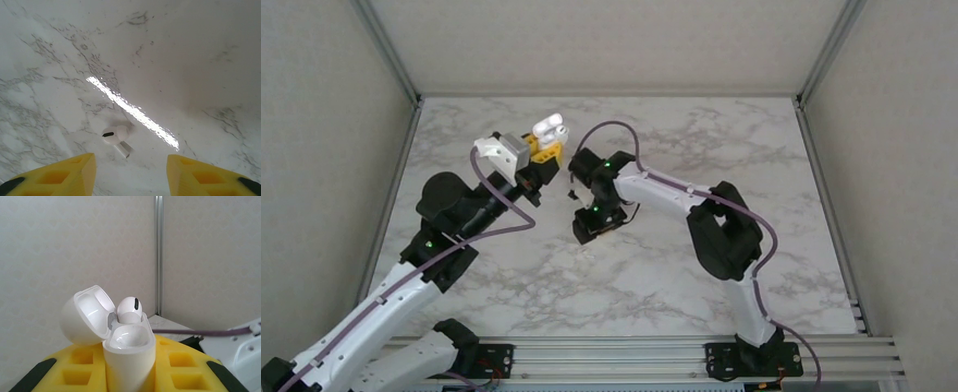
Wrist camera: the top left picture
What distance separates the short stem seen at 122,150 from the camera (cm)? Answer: 13.8 cm.
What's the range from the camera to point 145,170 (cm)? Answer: 14.5 cm.
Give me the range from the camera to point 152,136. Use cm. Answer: 13.0 cm.
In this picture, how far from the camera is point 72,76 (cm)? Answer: 13.1 cm.
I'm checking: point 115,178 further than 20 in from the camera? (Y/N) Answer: N.
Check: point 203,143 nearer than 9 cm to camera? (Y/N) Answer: N.
